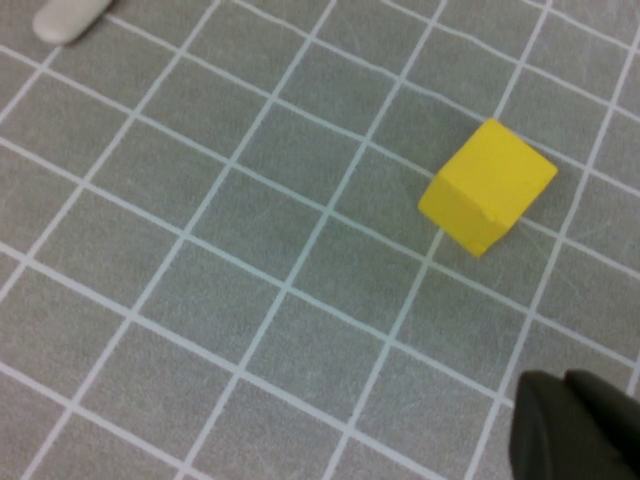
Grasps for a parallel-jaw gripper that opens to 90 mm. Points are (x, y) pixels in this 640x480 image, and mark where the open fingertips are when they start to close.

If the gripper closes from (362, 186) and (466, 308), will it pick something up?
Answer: No

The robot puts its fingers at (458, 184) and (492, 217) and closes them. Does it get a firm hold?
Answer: No

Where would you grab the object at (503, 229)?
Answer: [[423, 159], [528, 243]]

